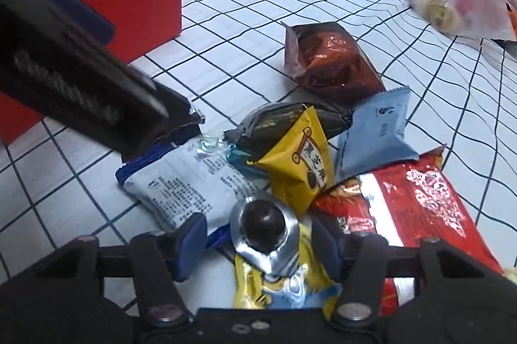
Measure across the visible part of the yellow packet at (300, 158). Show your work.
Physical size ≈ 4.1 cm
Endpoints: (281, 137), (327, 188)
Apparent size = √((327 − 281)² + (188 − 137)²) = 69 px
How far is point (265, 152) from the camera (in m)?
0.190
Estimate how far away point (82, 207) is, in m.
0.176
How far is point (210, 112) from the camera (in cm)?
24.3
